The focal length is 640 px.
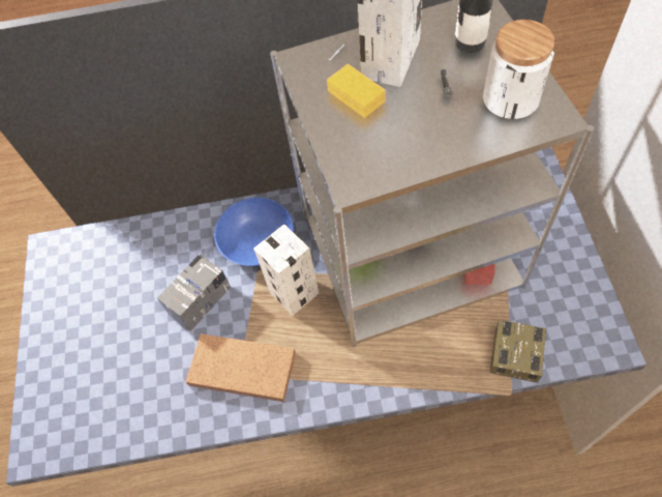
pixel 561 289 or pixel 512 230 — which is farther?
pixel 561 289

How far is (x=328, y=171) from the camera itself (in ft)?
2.792

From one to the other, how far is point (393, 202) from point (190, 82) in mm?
615

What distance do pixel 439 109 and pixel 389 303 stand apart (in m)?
0.477

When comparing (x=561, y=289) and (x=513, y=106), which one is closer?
(x=513, y=106)

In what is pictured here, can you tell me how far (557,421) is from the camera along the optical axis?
74.97 inches

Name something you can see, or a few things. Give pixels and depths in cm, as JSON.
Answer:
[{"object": "bowl", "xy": [248, 228], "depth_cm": 138.3}, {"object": "box", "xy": [288, 269], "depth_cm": 113.0}, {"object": "block", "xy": [356, 90], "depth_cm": 88.8}]

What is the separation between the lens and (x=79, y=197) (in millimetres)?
1643

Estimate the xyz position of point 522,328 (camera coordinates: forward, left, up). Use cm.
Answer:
(118.1, -35.6, -14.9)

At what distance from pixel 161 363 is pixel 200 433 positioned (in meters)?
0.163

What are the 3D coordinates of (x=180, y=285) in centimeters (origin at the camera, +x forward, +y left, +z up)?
(124.2, 29.4, -7.2)

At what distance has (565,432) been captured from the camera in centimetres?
188.8

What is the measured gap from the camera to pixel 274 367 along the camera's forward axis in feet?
3.937

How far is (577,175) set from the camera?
149.7 cm

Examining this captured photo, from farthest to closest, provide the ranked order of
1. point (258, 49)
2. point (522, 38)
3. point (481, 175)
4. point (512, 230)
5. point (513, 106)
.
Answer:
1. point (258, 49)
2. point (512, 230)
3. point (481, 175)
4. point (513, 106)
5. point (522, 38)

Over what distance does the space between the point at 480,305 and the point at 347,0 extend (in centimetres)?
65.8

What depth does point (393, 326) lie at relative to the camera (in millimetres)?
1231

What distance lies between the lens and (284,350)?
121.5 cm
